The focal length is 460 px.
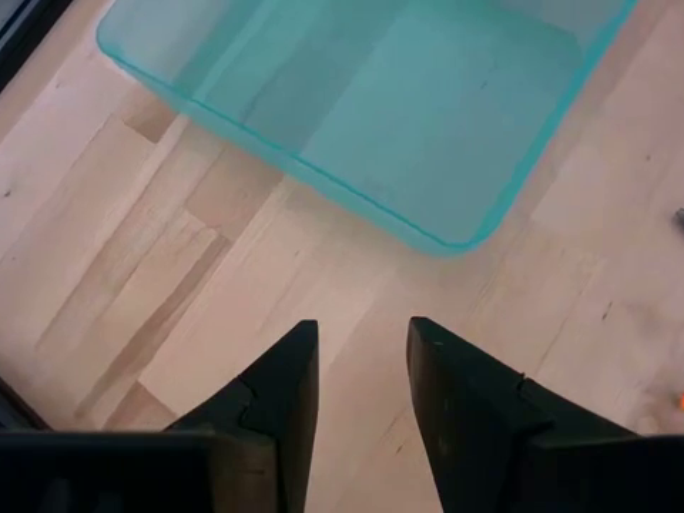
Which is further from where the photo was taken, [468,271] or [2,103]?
[2,103]

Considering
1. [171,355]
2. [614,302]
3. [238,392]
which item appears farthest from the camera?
[171,355]

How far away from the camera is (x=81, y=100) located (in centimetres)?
33.5

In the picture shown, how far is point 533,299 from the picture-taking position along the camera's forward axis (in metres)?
0.27

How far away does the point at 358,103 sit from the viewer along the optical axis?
12.03 inches

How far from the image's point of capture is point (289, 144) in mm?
306

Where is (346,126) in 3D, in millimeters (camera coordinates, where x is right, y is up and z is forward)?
(3, 85, 303)

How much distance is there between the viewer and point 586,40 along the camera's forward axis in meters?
0.30

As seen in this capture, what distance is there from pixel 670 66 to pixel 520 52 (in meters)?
0.09

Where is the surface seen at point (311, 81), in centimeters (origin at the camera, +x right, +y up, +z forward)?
(-2.1, 11.9, 31.3)

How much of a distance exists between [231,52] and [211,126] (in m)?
0.06

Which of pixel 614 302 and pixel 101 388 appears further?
pixel 101 388

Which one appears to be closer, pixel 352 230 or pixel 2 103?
pixel 352 230

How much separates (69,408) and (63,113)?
21.6 centimetres

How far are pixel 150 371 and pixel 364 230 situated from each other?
0.16 metres

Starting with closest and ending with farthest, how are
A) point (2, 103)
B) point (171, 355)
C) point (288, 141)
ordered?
point (171, 355), point (288, 141), point (2, 103)

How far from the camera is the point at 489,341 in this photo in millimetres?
264

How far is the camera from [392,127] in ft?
0.98

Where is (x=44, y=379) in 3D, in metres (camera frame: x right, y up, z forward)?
(-0.198, -0.082, 0.291)

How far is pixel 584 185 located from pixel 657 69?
86mm

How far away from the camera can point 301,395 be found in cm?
7.4

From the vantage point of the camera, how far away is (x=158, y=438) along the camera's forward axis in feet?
0.11

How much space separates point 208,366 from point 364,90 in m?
0.20
